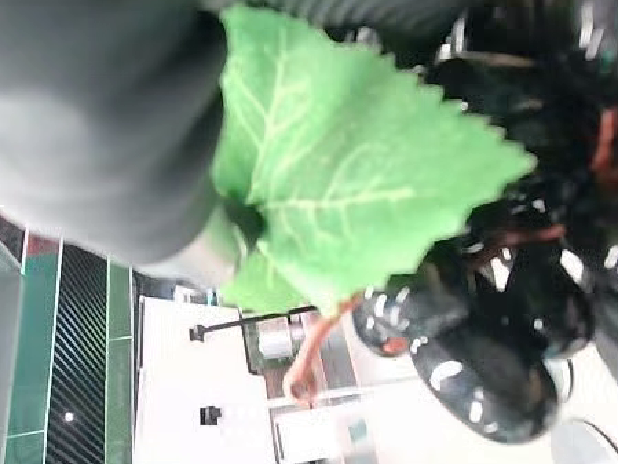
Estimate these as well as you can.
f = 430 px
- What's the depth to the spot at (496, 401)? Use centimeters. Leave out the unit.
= 10.5
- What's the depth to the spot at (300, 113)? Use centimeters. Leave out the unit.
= 9.2
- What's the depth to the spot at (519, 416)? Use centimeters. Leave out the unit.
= 10.5
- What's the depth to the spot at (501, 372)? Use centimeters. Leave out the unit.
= 10.5
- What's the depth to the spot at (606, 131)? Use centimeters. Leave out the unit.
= 10.6
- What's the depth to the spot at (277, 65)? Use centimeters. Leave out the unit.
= 9.0
